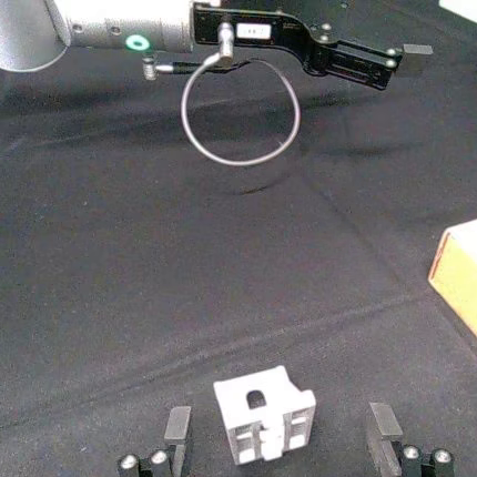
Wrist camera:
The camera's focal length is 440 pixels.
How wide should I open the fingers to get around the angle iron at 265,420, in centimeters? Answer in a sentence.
Side to side, the width of the angle iron at 265,420 is about 3.6cm.
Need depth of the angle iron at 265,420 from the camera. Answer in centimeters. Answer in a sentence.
The depth of the angle iron at 265,420 is 16.7cm.
